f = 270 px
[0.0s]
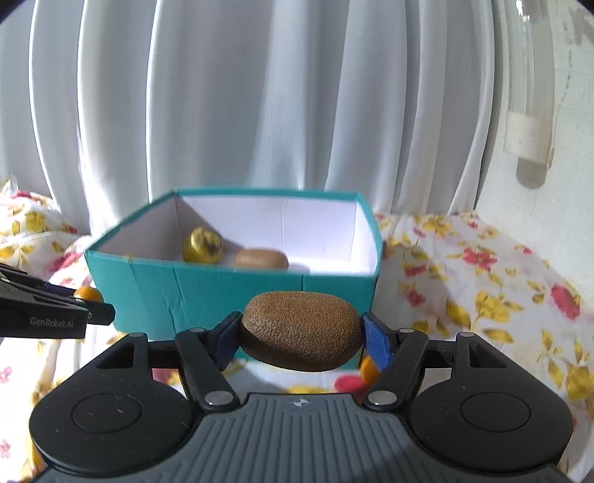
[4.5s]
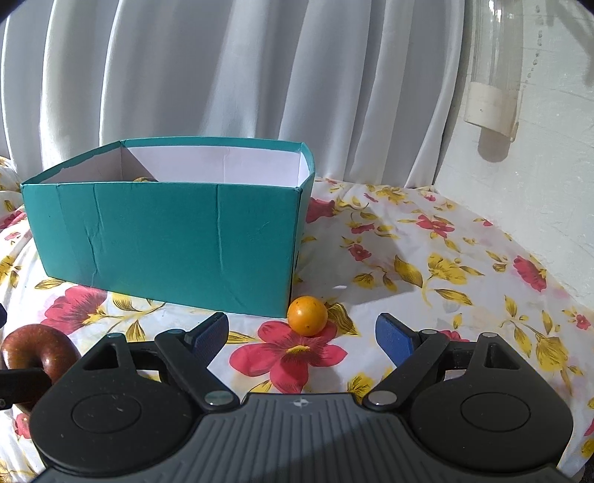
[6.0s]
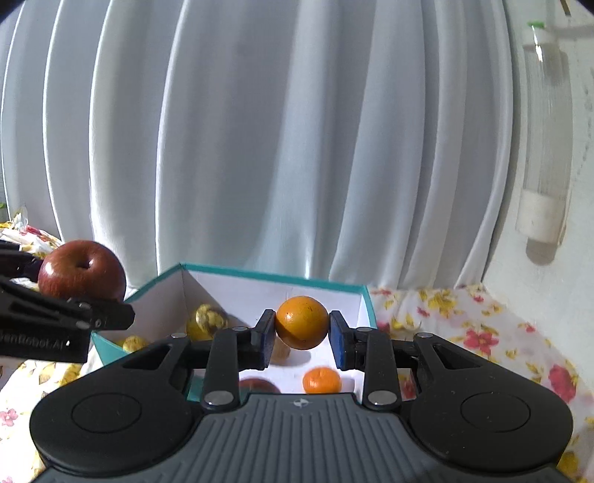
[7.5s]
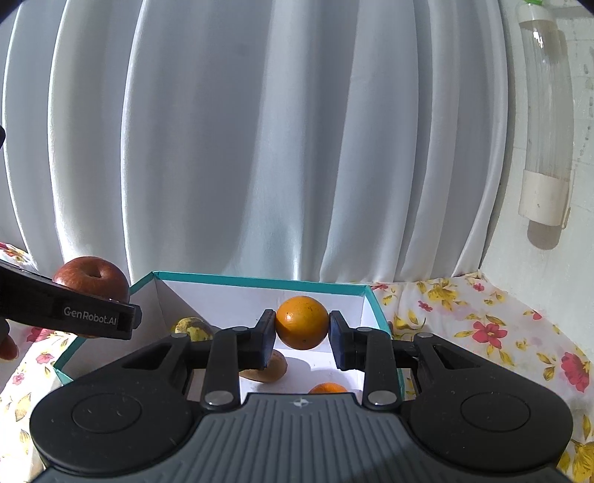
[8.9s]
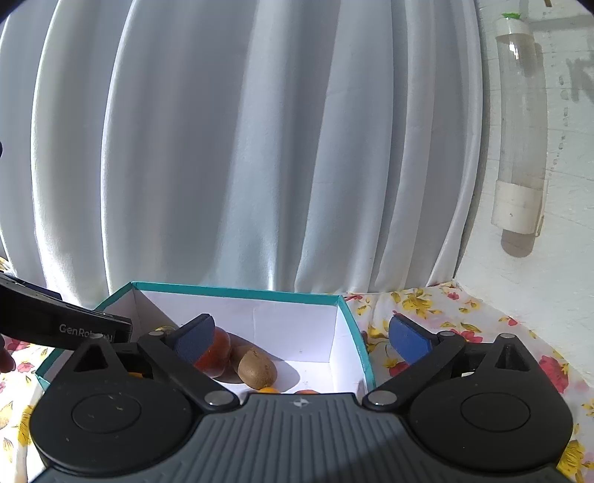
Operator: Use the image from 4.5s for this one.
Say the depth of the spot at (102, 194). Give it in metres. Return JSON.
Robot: {"answer_m": 0.16}
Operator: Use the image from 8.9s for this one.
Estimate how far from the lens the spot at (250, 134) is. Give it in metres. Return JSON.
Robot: {"answer_m": 0.39}
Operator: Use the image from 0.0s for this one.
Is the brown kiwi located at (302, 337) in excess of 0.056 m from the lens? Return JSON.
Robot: {"answer": true}
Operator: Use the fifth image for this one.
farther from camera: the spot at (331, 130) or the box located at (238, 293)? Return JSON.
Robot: {"answer": "spot at (331, 130)"}
